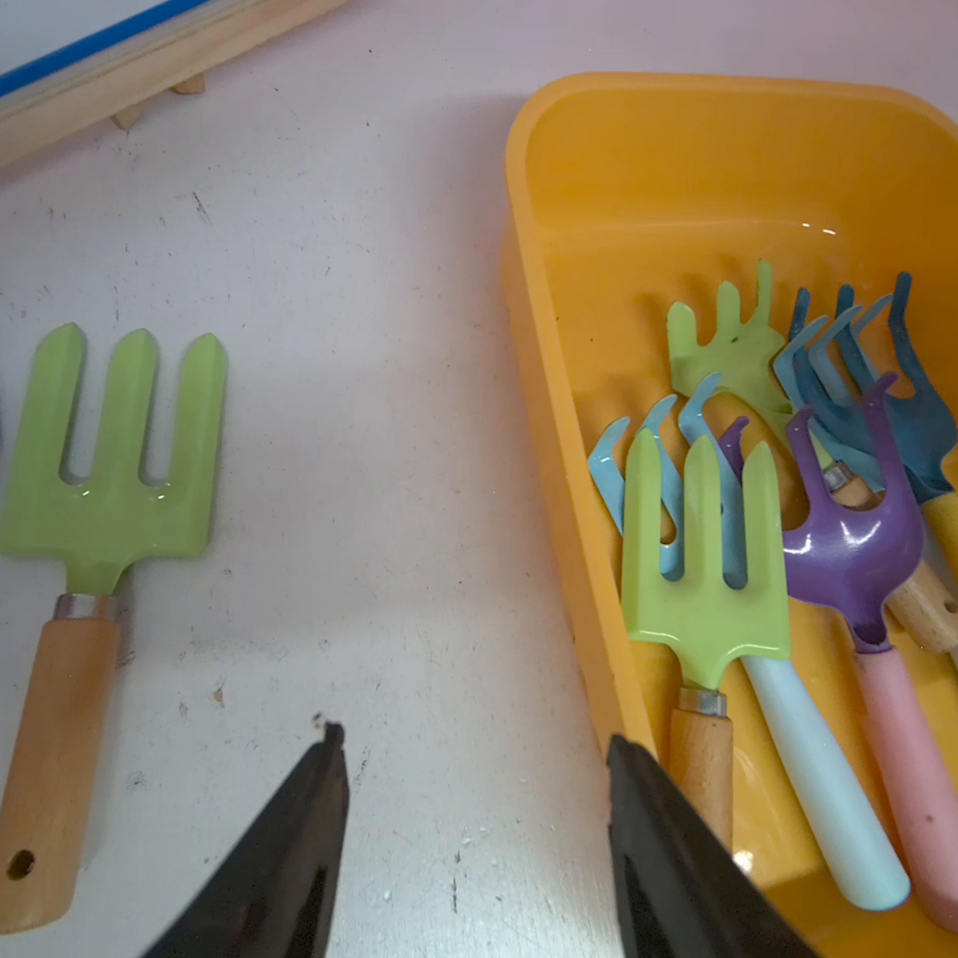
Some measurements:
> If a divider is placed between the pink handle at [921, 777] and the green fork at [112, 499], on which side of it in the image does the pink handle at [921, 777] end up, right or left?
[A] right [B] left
A
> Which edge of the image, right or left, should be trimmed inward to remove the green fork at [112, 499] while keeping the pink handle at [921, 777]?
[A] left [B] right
A
